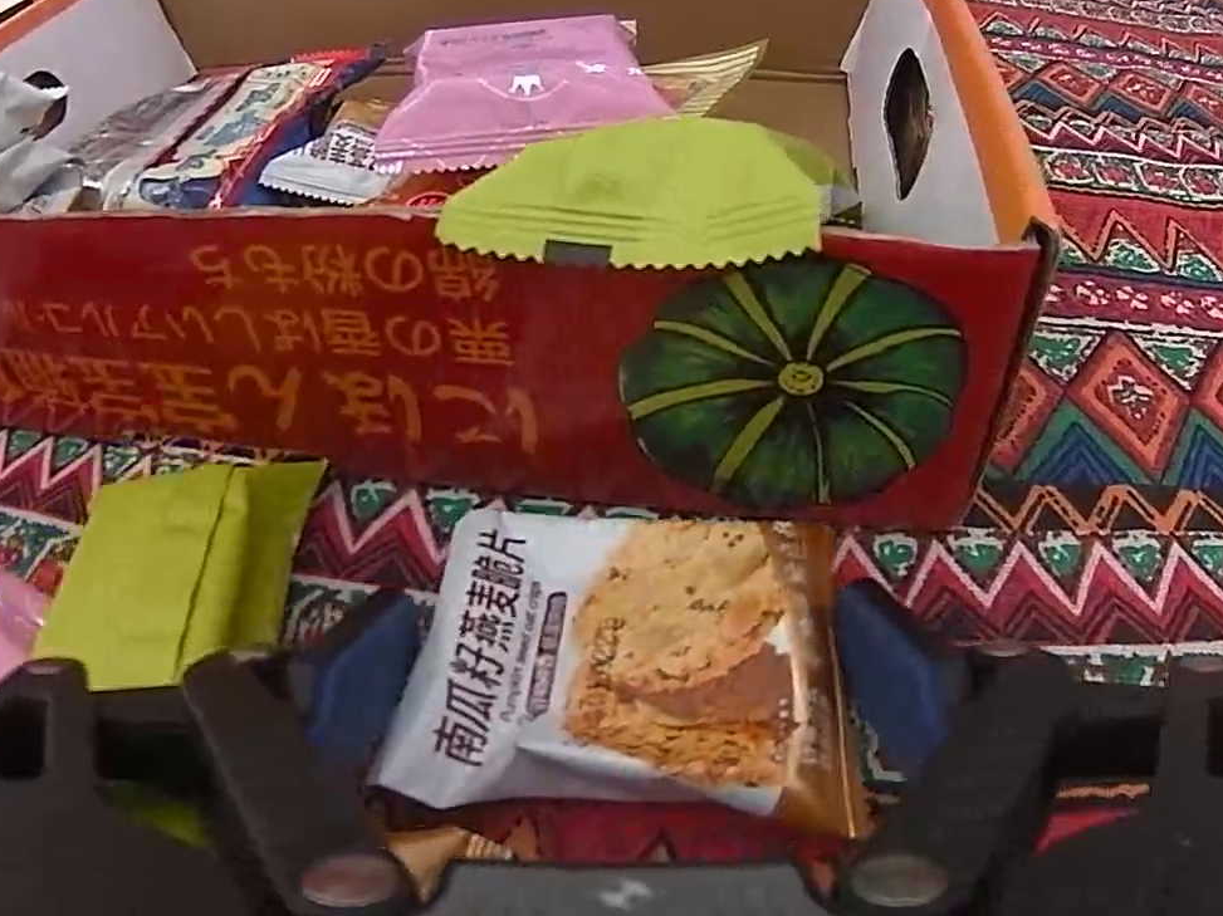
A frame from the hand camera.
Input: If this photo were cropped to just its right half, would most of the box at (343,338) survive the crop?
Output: no
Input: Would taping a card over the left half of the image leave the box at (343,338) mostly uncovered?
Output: no
